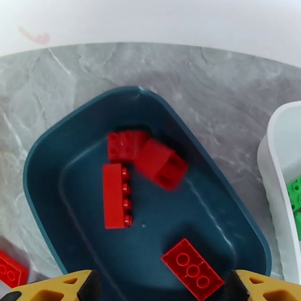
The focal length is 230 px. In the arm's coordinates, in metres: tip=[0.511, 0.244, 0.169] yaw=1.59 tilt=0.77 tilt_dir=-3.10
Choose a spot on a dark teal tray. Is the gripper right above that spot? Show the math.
Dark teal tray: at (39, 163)
Spot straight below the gripper: (167, 256)
Error right in the image ≈ -0.130 m
Error up in the image ≈ 0.089 m
Image right, in the arm's axes = (cos(yaw), sin(yaw)) = (cos(1.59), sin(1.59)) = (-0.019, 1.000)
Image up, in the arm's axes = (-sin(yaw), cos(yaw)) = (-1.000, -0.019)
Move = error right × image right + error up × image up = -0.130 × (-0.019, 1.000) + 0.089 × (-1.000, -0.019) = (-0.087, -0.132) m
Target = tip + move = (0.511, 0.244) + (-0.087, -0.132) = (0.424, 0.112) m
Distance to move = √((-0.087)² + (-0.132)²) = 0.158 m
Lined up (within 0.02 m)? 0.158 ≥ 0.02, so no
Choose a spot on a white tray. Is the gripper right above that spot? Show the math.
White tray: at (288, 136)
Spot straight below the gripper: (167, 256)
Error right in the image ≈ 0.159 m
Error up in the image ≈ 0.134 m
Image right, in the arm's axes = (cos(yaw), sin(yaw)) = (cos(1.59), sin(1.59)) = (-0.019, 1.000)
Image up, in the arm's axes = (-sin(yaw), cos(yaw)) = (-1.000, -0.019)
Move = error right × image right + error up × image up = 0.159 × (-0.019, 1.000) + 0.134 × (-1.000, -0.019) = (-0.137, 0.156) m
Target = tip + move = (0.511, 0.244) + (-0.137, 0.156) = (0.374, 0.400) m
Distance to move = √((-0.137)² + 0.156²) = 0.208 m
Lined up (within 0.02 m)? 0.208 ≥ 0.02, so no
